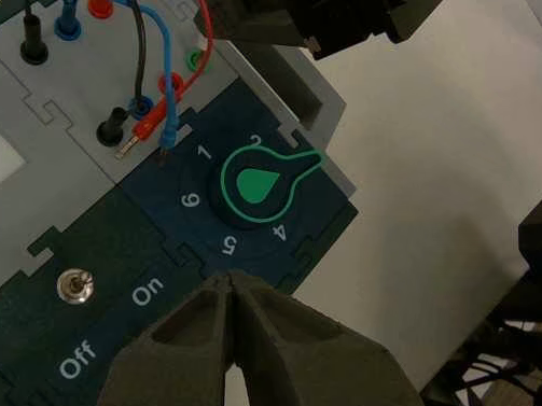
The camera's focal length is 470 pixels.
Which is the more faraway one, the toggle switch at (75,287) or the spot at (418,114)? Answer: the spot at (418,114)
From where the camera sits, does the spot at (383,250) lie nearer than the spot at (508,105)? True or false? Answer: true
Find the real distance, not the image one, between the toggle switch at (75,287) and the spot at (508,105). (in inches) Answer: 18.2in
